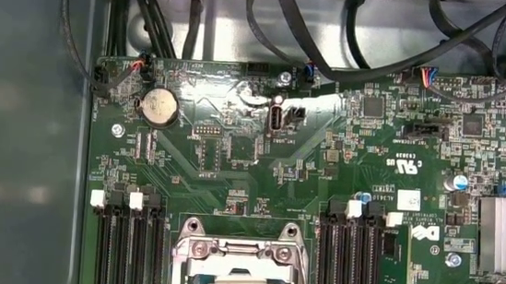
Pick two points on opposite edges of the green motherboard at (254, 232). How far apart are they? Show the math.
Actual size ≈ 22.6 cm
Edge pixels: (84, 228), (481, 238)
Size in the image = √((481 − 84)² + (238 − 228)²) = 397 px
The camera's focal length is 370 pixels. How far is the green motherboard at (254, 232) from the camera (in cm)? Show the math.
Distance from the camera = focal length × actual size ÷ size in the image = 370 × 22.6 ÷ 397 = 21.1 cm
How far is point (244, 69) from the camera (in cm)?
21.2
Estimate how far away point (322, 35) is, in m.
0.226
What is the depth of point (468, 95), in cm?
21.0
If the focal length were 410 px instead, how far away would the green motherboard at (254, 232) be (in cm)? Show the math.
Distance from the camera = focal length × actual size ÷ size in the image = 410 × 22.6 ÷ 397 = 23.3 cm
